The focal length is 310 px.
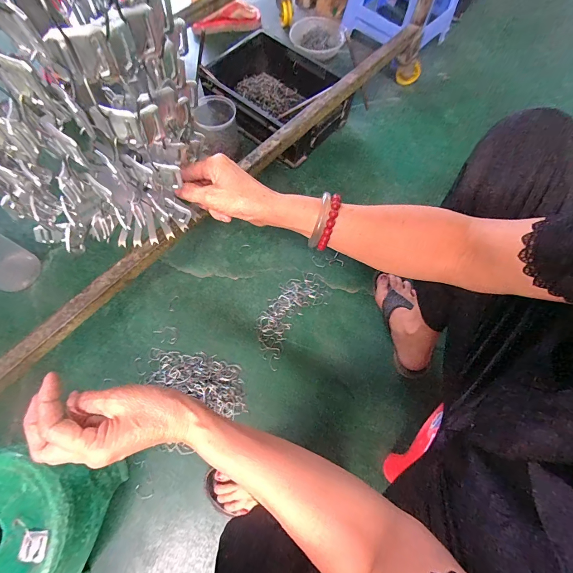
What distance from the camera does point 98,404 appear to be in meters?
0.26

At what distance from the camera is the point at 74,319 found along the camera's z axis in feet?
1.72

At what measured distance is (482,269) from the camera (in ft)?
0.98

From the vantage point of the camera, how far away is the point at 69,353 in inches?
25.71

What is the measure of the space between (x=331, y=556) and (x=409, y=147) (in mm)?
928

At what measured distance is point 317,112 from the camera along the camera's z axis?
0.72 metres

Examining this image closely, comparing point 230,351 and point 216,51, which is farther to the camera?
point 216,51

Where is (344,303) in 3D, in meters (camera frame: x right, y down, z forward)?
(0.130, 0.039, 0.707)

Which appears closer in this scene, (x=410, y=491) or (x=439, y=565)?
(x=439, y=565)

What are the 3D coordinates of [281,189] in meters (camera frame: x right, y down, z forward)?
(-0.014, -0.261, 0.845)

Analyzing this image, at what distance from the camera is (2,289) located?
0.69 meters

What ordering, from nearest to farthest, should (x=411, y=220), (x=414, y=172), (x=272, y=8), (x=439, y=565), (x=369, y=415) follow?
(x=439, y=565) → (x=411, y=220) → (x=369, y=415) → (x=414, y=172) → (x=272, y=8)

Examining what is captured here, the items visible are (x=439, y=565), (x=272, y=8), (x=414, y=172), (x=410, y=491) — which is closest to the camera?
(x=439, y=565)

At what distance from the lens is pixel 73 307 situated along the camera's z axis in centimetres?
52.3

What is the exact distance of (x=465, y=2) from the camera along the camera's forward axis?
1.05 meters

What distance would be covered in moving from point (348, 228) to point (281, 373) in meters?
0.40

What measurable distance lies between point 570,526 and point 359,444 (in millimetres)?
458

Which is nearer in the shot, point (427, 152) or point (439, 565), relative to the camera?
point (439, 565)

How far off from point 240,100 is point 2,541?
917mm

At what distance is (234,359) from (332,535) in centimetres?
42.8

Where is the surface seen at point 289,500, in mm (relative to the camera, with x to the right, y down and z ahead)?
(3, 182, 268)

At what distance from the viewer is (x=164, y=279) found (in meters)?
0.72

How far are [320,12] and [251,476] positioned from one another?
4.514 feet
